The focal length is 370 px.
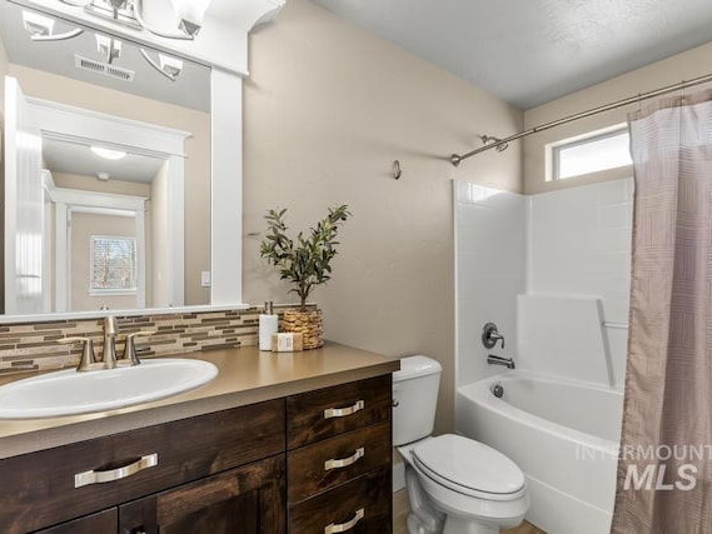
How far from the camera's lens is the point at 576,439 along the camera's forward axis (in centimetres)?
166

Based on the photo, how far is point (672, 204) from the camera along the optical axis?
4.35 ft

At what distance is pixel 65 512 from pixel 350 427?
0.67 metres

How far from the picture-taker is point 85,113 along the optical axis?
121 centimetres

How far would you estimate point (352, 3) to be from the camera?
5.62 feet

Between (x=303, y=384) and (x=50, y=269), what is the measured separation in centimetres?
89

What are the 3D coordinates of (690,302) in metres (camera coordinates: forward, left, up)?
(1.31, -1.18, -0.12)

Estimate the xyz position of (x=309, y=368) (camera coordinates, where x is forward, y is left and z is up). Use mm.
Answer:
(1110, 140, -306)

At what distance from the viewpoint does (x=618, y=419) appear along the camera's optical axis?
215 cm

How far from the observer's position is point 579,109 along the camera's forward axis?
8.30 ft

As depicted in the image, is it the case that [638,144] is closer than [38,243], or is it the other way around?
[38,243]

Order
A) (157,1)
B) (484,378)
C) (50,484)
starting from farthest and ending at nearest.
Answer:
1. (484,378)
2. (157,1)
3. (50,484)

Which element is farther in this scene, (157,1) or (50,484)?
(157,1)

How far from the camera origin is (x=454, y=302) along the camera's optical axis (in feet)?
7.51

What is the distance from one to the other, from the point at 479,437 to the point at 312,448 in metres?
1.40

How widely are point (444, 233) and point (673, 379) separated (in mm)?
1263

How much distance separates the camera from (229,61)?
1.45 meters

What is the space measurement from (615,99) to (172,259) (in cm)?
276

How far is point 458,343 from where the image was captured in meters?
2.28

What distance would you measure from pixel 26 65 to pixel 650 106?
215 cm

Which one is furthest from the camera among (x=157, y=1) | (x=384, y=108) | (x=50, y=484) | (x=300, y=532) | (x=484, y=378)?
(x=484, y=378)

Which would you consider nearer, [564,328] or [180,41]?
[180,41]

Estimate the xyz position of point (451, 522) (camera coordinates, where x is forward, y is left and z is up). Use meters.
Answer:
(1.51, -0.39, -1.05)
